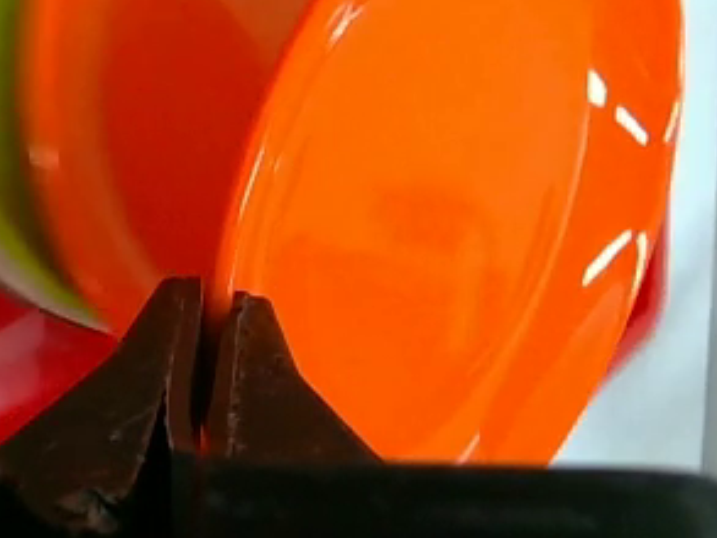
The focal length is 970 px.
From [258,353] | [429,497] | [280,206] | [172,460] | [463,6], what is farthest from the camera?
[463,6]

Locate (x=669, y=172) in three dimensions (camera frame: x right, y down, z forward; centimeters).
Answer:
(7.5, -2.4, 24.1)

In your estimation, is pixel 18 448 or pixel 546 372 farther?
pixel 546 372

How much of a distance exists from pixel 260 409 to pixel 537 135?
14.1cm

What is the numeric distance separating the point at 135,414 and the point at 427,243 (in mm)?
117

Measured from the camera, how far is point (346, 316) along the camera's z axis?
0.19 meters

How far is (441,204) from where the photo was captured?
202 mm

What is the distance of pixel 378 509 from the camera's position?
34 mm

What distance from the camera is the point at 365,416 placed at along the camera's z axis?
0.650ft

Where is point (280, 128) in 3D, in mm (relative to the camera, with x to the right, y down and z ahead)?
(-11, -20, 137)

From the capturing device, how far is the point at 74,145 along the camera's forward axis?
17.3cm

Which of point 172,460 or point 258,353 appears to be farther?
point 258,353

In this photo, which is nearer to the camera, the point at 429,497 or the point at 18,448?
the point at 429,497

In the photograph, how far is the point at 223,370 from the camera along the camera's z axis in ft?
0.34

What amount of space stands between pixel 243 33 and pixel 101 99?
3.4 centimetres

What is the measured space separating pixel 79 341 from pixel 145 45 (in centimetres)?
9.8

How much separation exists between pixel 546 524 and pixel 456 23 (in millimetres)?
160

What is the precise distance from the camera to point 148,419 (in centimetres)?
9.0

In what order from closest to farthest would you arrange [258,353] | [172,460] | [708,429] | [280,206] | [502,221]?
[172,460], [258,353], [280,206], [502,221], [708,429]

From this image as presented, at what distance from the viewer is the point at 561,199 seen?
0.23 m

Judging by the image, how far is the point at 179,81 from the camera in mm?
187

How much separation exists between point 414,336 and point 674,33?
0.09m

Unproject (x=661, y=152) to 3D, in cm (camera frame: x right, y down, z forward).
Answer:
(7.2, -2.8, 23.8)
